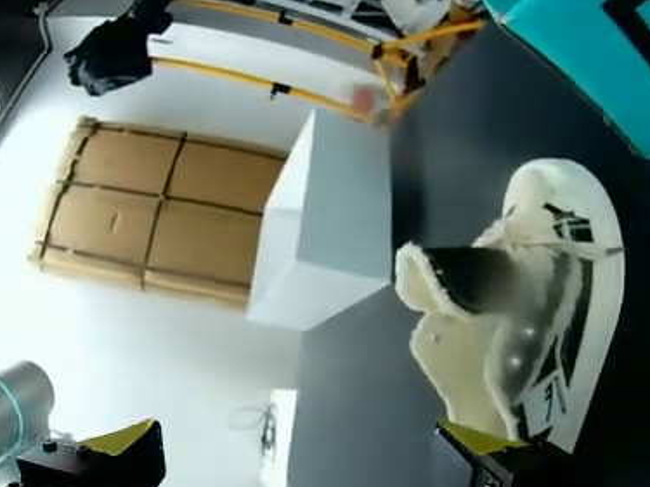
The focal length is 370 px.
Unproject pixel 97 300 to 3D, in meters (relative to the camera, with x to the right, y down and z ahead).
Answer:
(-1.015, 0.226, 1.403)

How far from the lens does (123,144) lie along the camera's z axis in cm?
160.3

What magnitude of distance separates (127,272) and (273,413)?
0.873m

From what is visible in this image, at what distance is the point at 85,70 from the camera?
3.916ft

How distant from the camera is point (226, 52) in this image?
202.9 centimetres

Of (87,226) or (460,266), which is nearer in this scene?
(460,266)

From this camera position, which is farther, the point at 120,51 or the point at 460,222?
the point at 120,51

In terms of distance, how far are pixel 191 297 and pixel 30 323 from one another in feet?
2.665

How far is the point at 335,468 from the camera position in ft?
1.649

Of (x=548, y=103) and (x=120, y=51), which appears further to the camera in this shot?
(x=120, y=51)

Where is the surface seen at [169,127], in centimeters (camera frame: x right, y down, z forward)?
(-83.7, -66.6, 182.4)

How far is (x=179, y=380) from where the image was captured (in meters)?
1.408

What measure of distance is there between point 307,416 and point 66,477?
69.9cm

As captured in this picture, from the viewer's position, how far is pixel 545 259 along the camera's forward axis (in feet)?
0.609

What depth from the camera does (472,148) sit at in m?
0.397

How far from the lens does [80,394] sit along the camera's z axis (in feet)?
4.025

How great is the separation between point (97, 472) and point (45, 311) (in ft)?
5.733

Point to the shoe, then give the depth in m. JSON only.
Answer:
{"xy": [524, 330], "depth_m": 0.173}
